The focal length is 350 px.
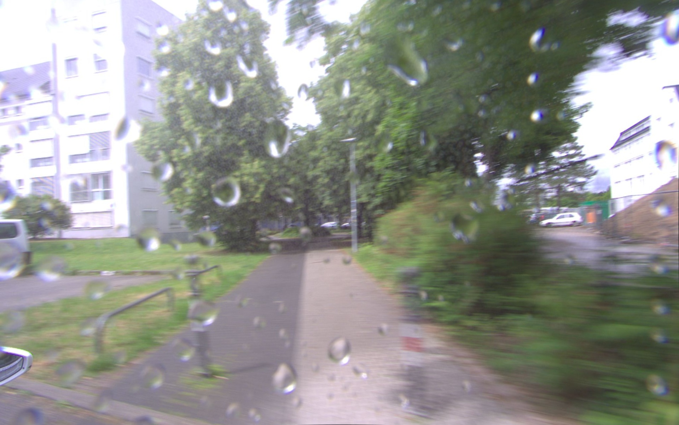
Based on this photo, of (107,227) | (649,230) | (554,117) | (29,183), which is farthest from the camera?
(29,183)

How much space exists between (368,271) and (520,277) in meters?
5.76

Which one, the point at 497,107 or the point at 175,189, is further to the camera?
the point at 175,189

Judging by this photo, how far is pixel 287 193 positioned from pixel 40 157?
28.4 m

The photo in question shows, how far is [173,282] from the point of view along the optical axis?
7.55m

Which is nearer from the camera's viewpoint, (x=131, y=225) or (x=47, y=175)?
(x=131, y=225)

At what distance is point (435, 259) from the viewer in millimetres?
4941

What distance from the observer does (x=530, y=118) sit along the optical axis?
270 centimetres

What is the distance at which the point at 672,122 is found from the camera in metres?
53.6

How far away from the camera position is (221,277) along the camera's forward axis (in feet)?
27.8

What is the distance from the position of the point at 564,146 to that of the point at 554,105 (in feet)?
4.19

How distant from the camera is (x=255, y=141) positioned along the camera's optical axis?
762 inches

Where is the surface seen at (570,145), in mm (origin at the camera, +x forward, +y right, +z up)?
(3631, 2412, 738)

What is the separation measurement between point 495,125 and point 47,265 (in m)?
15.2

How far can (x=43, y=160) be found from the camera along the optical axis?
30.0 meters

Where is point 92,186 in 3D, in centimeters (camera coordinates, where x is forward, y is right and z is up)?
(2852, -2036, 259)

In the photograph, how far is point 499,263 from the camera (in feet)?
13.2

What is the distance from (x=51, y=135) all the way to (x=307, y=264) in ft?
101

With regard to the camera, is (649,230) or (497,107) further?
(649,230)

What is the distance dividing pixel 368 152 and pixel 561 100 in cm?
1264

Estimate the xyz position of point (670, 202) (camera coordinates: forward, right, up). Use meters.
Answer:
(18.12, 17.25, 0.82)

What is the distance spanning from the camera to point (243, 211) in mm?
16572

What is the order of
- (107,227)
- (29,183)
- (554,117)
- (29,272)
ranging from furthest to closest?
1. (29,183)
2. (107,227)
3. (29,272)
4. (554,117)
